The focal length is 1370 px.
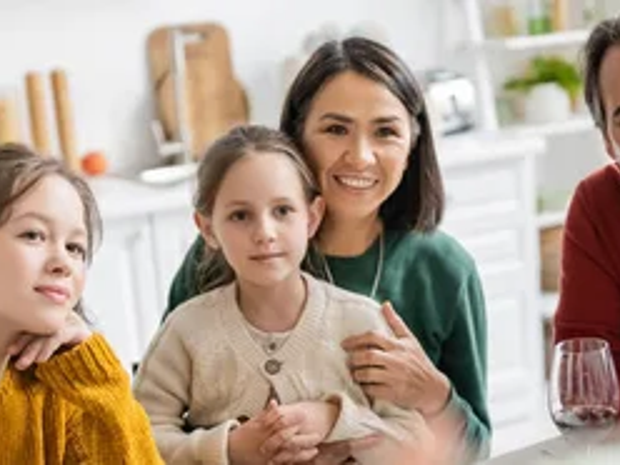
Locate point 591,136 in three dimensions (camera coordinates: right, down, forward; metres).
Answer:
(0.97, -0.33, 4.68)

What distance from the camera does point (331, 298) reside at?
5.98 ft

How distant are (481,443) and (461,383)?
0.53 feet

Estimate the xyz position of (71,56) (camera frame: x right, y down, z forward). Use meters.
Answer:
(-0.69, -0.51, 4.03)

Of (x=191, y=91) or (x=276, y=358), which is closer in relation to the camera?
(x=276, y=358)

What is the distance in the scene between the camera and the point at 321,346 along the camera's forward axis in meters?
1.78

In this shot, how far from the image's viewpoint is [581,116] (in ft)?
14.4

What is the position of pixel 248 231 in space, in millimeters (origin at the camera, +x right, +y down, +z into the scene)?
(-77, -2, 1751)

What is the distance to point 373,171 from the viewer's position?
1.89m

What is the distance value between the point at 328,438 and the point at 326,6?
274 cm

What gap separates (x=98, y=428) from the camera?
62.0 inches

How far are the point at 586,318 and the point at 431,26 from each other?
2.66m

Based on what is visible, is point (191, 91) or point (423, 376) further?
point (191, 91)

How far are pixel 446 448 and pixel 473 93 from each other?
2508mm

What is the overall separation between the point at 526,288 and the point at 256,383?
231 cm

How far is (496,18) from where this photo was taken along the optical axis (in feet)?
14.3

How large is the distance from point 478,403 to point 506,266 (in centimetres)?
193

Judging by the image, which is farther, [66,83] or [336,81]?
[66,83]

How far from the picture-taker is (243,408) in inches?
69.2

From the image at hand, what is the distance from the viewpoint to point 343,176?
189 cm

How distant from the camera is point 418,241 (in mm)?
2013
